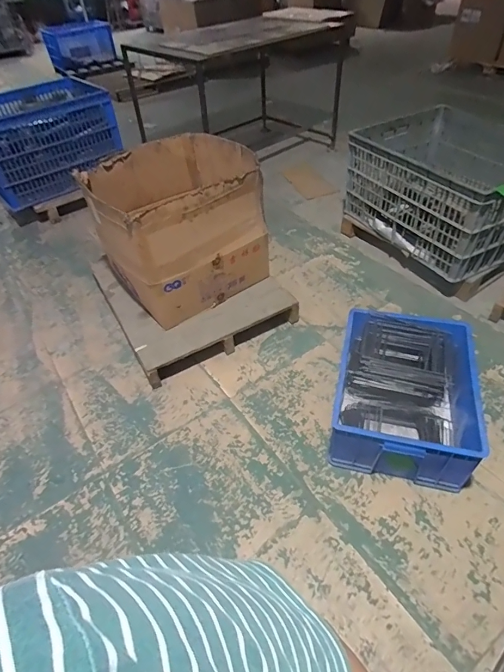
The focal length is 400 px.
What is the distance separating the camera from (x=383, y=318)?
1.457 metres

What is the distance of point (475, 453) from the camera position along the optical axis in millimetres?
1064

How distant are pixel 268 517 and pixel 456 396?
0.732 metres

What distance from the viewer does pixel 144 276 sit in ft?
4.795

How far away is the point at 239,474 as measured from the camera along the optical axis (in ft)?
4.282

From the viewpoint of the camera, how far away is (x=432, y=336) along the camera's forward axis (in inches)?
56.14

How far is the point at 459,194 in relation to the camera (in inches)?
60.81

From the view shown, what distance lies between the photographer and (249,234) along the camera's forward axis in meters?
1.614

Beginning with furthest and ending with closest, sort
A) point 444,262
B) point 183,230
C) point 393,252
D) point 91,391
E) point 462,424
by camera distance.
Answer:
1. point 393,252
2. point 444,262
3. point 91,391
4. point 183,230
5. point 462,424

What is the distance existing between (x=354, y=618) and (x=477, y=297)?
138.5cm

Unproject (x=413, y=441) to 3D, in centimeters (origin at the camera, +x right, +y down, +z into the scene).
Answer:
(44.7, 29.3, 110.5)

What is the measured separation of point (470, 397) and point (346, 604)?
67.3 centimetres

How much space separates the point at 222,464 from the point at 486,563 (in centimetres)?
79.5

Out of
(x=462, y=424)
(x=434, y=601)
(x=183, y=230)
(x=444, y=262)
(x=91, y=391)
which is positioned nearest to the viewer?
(x=434, y=601)

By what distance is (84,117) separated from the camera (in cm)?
242.2

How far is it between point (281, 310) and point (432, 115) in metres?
1.331

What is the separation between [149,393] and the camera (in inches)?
61.08

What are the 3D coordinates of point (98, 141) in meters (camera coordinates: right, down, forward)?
(-0.972, -1.227, 2.521)

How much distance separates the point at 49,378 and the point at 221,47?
1.973 metres

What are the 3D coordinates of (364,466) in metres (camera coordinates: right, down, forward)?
(0.354, 0.412, 1.256)

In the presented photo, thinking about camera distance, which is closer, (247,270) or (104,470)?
(104,470)

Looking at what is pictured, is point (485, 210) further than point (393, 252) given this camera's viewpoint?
No

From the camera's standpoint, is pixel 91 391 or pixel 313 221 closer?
pixel 91 391
